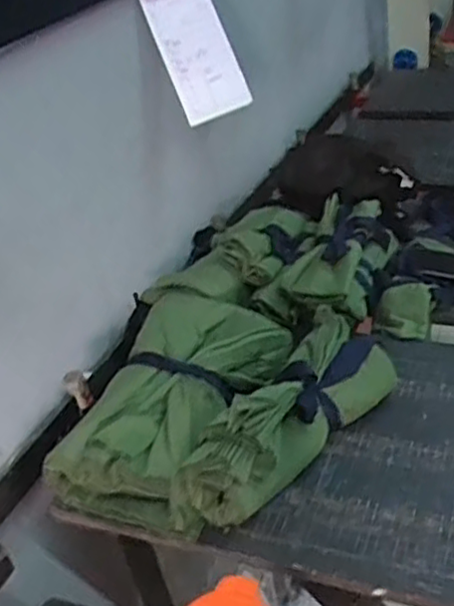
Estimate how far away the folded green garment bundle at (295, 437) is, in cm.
78.5
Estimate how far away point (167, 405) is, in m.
0.811
